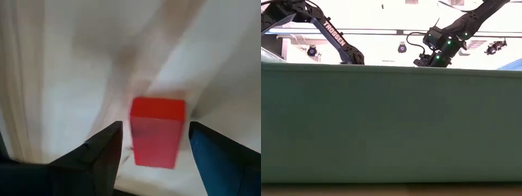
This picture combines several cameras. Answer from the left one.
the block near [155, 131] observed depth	10.2 cm
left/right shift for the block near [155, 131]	0.3 cm to the left
